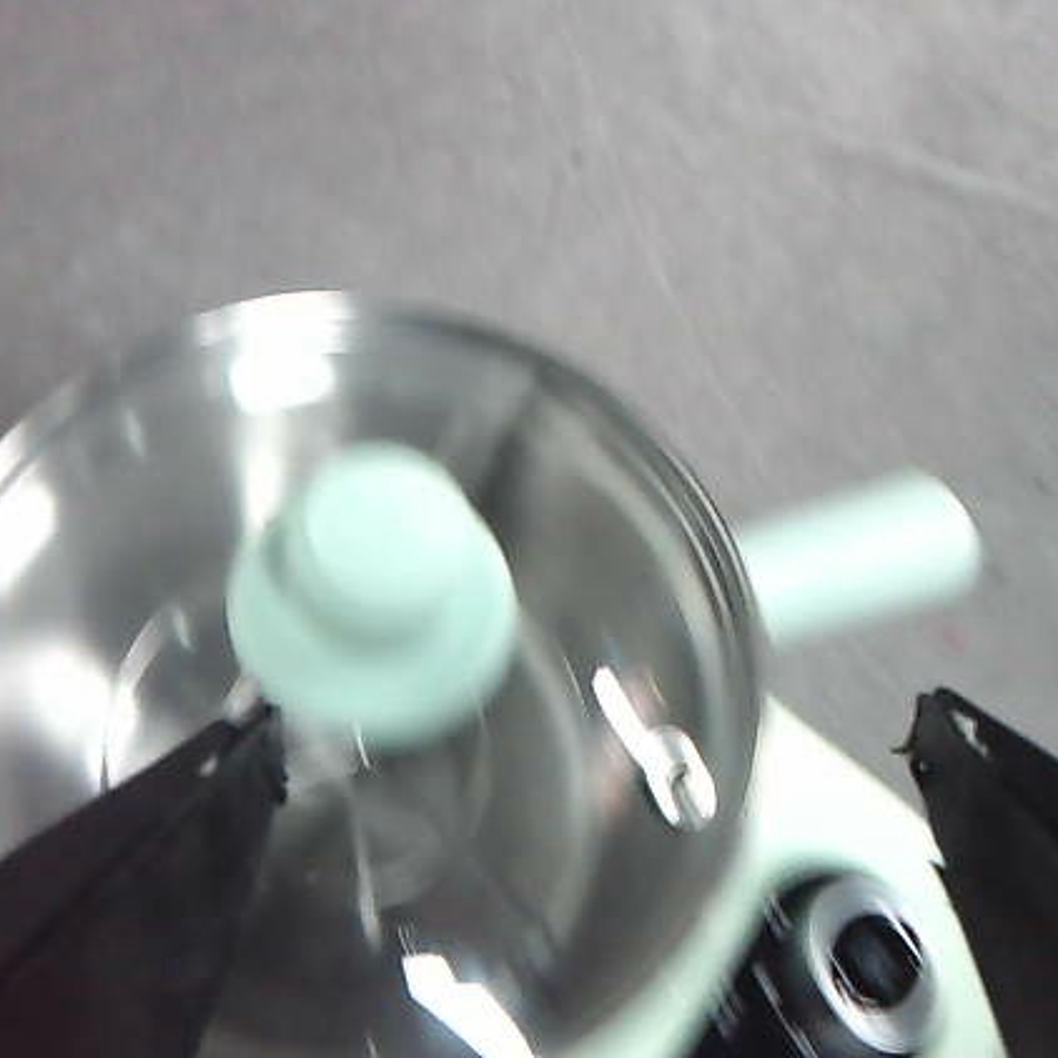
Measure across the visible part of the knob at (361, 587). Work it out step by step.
True size ≈ 4.9 cm
Opposite edges: (281, 510), (481, 703)
Size in pixels = √((481 - 281)² + (703 - 510)²) = 278 px
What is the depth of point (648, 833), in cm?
21.0
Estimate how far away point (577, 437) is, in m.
0.252
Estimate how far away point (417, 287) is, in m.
0.457
